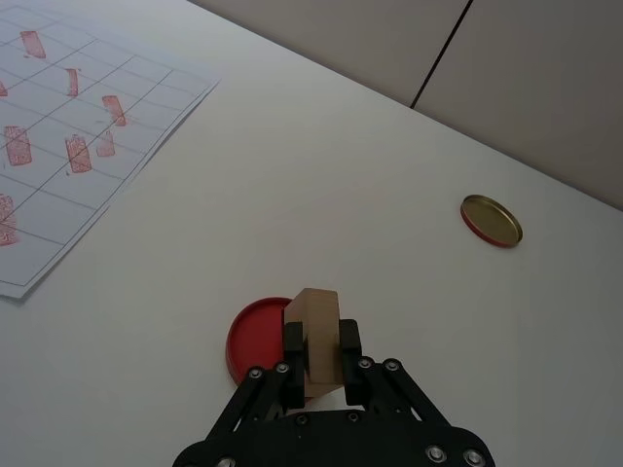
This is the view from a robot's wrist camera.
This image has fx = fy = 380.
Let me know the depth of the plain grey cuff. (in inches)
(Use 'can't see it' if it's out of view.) can't see it
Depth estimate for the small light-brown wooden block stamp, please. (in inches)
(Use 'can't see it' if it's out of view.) Roughly 6.8 in from the viewpoint.
